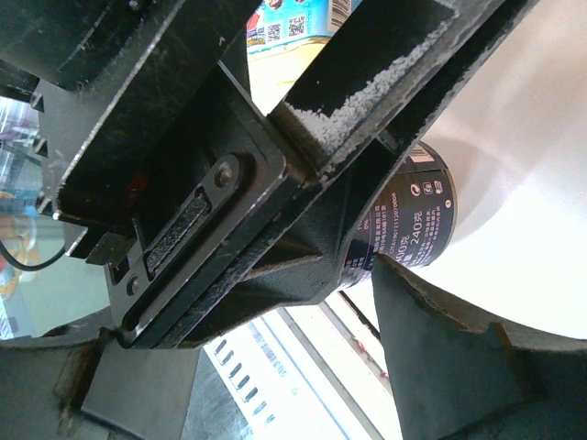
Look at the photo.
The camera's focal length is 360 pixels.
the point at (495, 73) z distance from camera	7 in
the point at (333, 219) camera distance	4 in
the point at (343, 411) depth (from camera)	9 in
